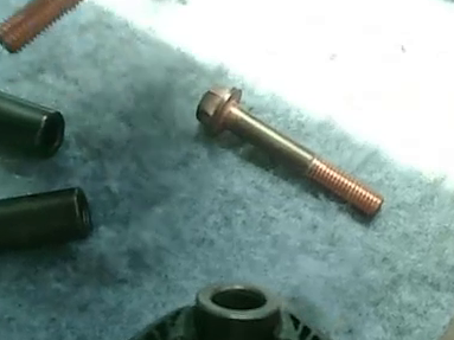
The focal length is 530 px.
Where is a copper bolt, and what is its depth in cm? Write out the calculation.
Location: (218, 111)
Opposite edges: (203, 98), (367, 187)
Apparent size = sqrt((367 - 203)^2 + (187 - 98)^2) = 187 px
Actual size: about 6.7 cm
Depth = focal length * actual size / apparent size = 530 * 6.7 / 187 = 19.0 cm
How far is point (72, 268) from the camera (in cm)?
18.1
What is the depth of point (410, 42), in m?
0.224
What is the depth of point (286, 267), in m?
0.186
